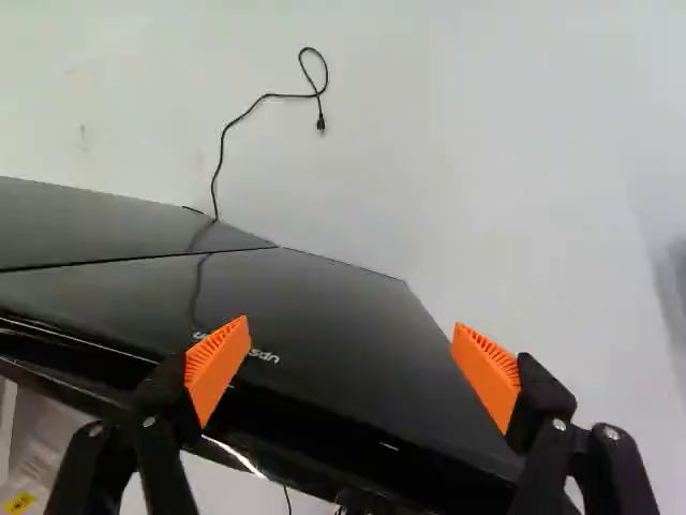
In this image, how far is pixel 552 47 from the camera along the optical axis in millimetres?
836

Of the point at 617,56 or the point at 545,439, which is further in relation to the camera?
the point at 617,56

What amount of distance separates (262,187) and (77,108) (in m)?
0.834

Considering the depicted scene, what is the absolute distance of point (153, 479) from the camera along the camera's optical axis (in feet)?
0.269

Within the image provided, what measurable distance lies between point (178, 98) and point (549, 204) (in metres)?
1.404

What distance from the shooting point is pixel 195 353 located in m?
0.136

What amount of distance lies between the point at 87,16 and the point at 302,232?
4.048ft

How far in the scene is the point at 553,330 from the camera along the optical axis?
92.2cm

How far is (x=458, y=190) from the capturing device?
0.907 m

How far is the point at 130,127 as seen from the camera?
982 millimetres

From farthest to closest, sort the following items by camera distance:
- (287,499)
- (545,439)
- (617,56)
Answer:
1. (287,499)
2. (617,56)
3. (545,439)

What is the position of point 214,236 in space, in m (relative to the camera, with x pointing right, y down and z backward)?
(-0.365, -0.083, -0.685)

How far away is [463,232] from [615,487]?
91.8cm

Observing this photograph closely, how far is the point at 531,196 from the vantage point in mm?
889

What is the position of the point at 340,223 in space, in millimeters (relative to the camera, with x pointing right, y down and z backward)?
(-43, -163, -952)

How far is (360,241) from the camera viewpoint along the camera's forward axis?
952mm

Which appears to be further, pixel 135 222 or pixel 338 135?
pixel 338 135

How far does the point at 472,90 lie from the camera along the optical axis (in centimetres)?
87.2

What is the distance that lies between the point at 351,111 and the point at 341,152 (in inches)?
5.81

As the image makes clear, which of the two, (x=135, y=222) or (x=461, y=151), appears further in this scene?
(x=461, y=151)

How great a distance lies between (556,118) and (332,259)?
910 millimetres

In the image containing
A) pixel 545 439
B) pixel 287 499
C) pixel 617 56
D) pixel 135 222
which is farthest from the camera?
pixel 287 499

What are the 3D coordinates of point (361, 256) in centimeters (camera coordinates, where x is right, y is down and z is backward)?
(3.6, -4.0, -95.6)
